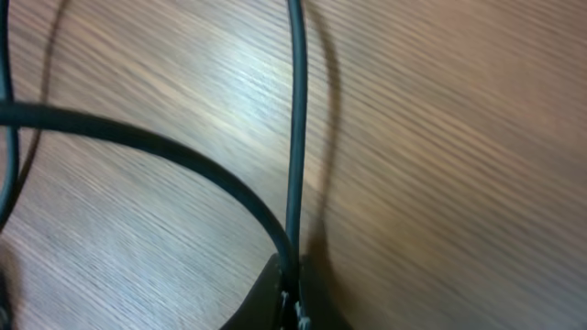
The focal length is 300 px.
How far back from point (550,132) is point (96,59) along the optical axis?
4 centimetres

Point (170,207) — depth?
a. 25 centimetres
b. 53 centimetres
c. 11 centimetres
c

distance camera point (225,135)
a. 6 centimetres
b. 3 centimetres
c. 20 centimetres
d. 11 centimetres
d

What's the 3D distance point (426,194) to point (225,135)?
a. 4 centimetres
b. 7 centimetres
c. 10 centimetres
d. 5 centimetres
b

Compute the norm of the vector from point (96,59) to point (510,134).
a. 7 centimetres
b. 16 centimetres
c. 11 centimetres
b

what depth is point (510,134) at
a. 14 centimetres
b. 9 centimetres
b

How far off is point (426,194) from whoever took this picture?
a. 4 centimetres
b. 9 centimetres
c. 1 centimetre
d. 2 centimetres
b

